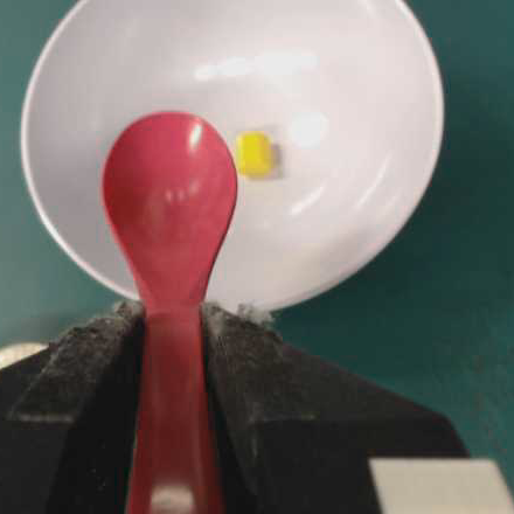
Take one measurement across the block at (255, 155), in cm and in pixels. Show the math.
Physical size ~ 2.0 cm
Opposite edges: (255, 131), (255, 176)
Size in pixels = 176 - 131 = 45 px
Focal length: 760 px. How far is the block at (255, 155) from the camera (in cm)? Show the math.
Depth = focal length * physical size / size in pixels = 760 * 2.0 / 45 = 33.8 cm
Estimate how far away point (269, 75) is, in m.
0.334
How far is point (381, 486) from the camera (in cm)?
7.7
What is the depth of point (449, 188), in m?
0.327
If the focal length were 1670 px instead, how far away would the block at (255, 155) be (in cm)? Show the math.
Depth = focal length * physical size / size in pixels = 1670 * 2.0 / 45 = 74.2 cm
